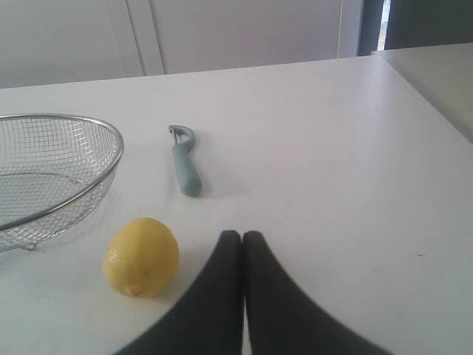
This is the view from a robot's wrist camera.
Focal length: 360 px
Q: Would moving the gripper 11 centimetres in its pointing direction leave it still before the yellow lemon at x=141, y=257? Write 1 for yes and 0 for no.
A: 1
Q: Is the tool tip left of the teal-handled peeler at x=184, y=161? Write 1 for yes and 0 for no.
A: 0
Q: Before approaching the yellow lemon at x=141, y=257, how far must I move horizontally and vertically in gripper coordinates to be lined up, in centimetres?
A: Left by 7.1 centimetres, then down by 9.1 centimetres.
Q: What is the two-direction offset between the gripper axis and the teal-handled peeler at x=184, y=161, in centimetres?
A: Left by 6.1 centimetres, then down by 8.1 centimetres.
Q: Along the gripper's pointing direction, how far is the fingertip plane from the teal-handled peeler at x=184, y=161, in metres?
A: 0.312 metres.
